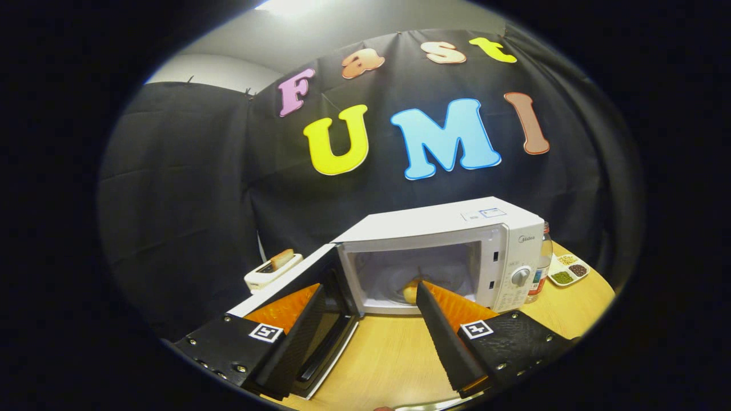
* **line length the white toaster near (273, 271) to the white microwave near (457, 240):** 456 mm.
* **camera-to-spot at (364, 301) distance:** 382 mm.
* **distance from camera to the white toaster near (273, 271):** 439 mm.
